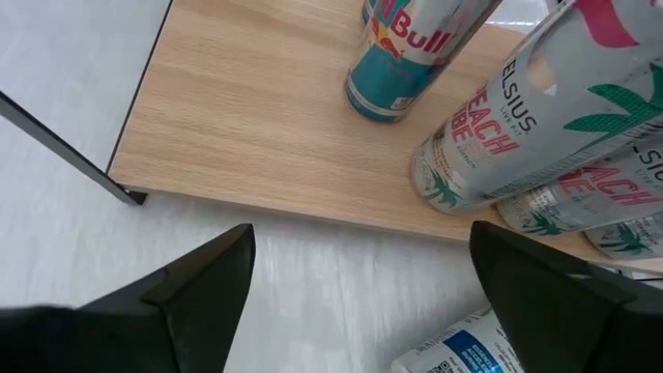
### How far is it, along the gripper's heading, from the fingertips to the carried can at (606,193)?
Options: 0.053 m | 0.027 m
0.053 m

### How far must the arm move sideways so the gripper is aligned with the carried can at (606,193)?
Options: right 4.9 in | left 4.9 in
right 4.9 in

